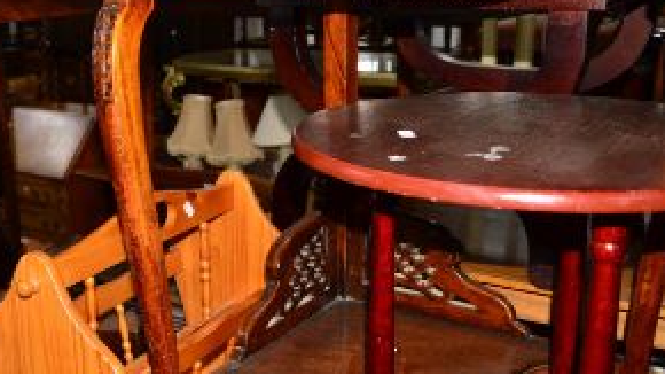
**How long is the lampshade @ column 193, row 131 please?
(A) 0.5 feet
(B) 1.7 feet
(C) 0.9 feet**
A

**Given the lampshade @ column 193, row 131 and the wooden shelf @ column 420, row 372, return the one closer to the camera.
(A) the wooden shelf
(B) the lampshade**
A

